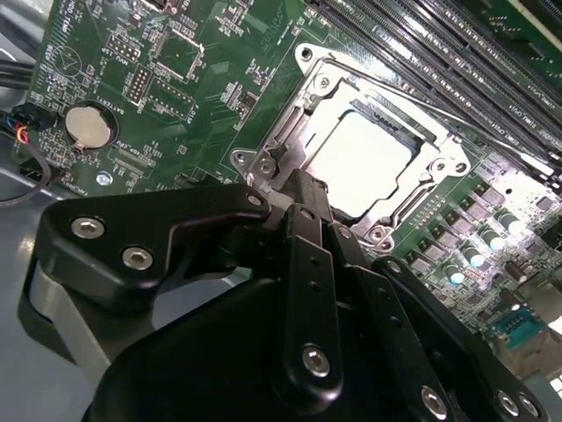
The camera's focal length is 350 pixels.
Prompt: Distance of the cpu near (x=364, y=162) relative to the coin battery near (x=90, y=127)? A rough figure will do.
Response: That's roughly 5 inches.

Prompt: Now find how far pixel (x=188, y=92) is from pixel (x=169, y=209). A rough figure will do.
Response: Around 3 inches, point to point.

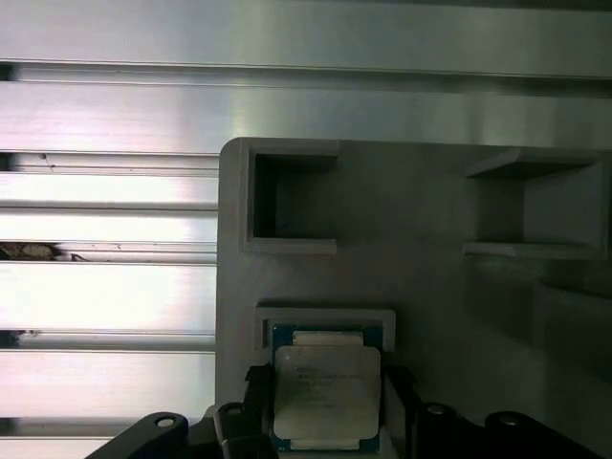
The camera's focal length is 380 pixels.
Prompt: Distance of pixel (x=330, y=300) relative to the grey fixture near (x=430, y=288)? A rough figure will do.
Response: That's roughly 2 inches.

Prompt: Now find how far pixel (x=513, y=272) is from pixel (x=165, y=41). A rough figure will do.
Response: Around 7 inches, point to point.

